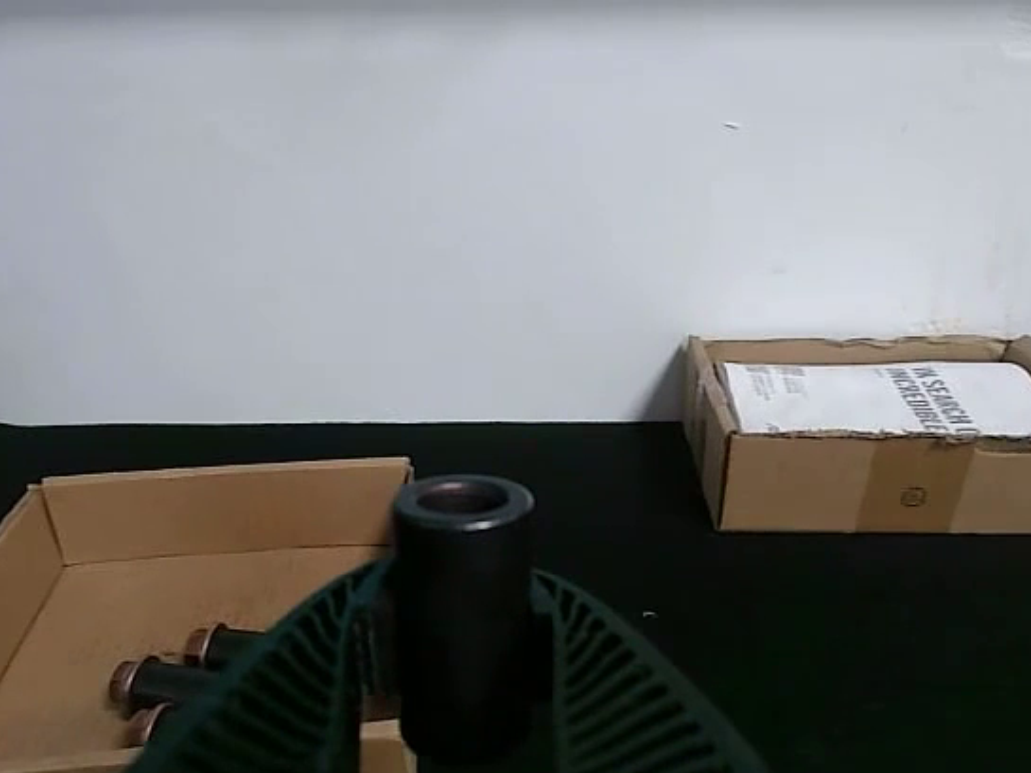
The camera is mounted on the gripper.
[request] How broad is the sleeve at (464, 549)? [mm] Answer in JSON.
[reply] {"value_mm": 19}
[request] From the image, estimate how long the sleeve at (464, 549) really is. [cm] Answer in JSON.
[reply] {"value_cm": 4.1}
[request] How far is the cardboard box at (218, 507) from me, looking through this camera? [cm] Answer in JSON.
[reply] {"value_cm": 36.7}
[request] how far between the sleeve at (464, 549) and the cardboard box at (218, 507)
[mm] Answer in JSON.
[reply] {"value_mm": 277}
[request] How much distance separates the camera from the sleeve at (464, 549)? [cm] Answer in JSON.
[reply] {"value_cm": 11.3}
